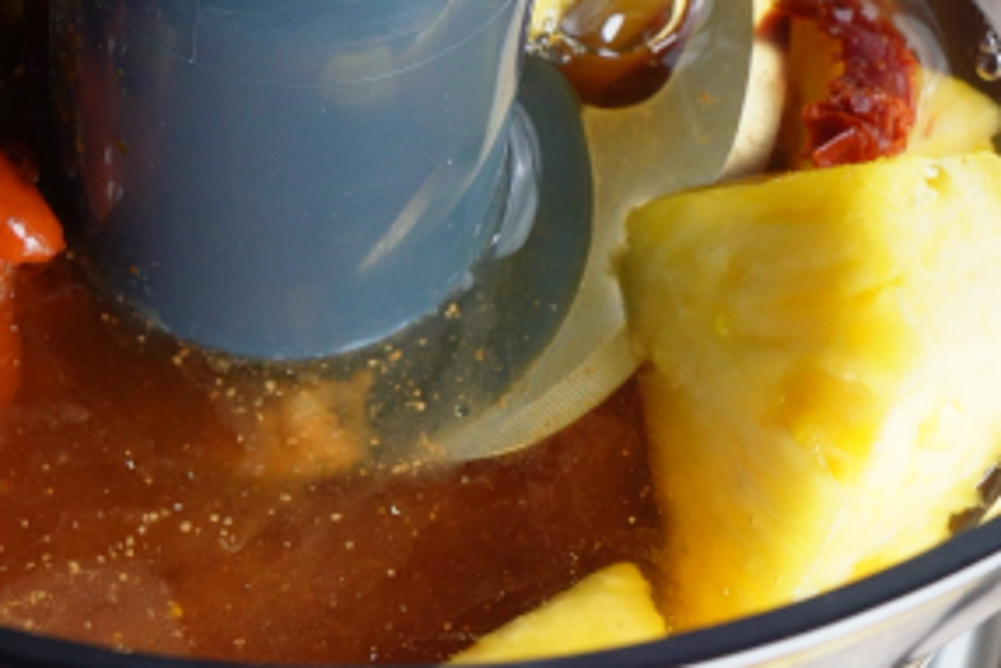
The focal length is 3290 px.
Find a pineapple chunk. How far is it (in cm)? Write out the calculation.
Location: (831, 365)
Endpoints: (670, 610), (985, 155)
Apparent span = √((985 - 670)² + (610 - 155)²) = 553 px
Actual span ≈ 6.3 cm
Depth = focal length × actual span / apparent span = 3290 × 6.3 / 553 = 37.5 cm
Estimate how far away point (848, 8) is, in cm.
43.8
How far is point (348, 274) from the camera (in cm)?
38.1
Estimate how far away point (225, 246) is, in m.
0.375
